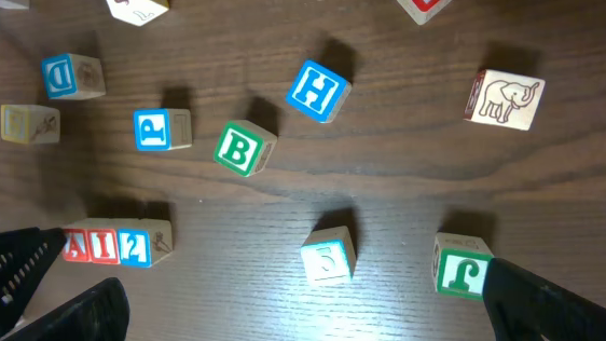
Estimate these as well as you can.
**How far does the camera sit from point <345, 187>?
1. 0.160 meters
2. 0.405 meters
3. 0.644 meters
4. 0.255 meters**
4

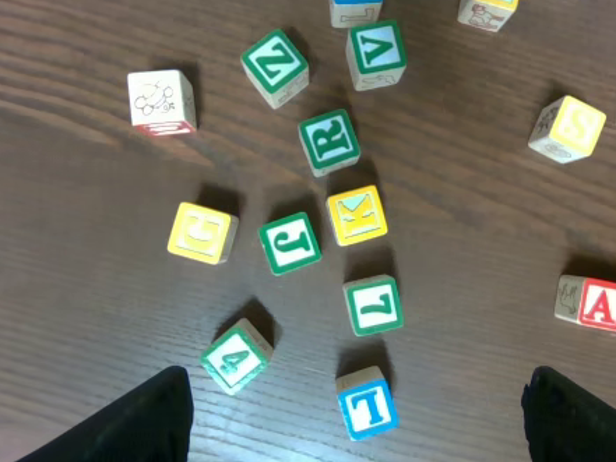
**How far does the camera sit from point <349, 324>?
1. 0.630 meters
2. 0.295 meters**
2

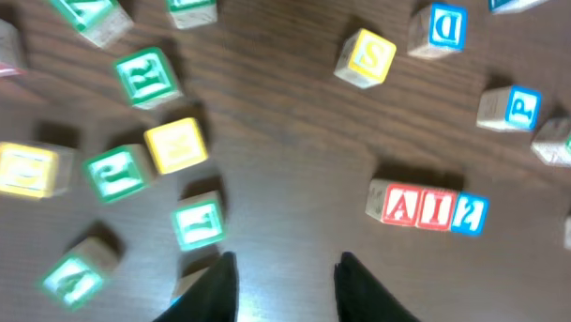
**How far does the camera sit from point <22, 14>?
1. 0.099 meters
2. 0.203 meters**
2

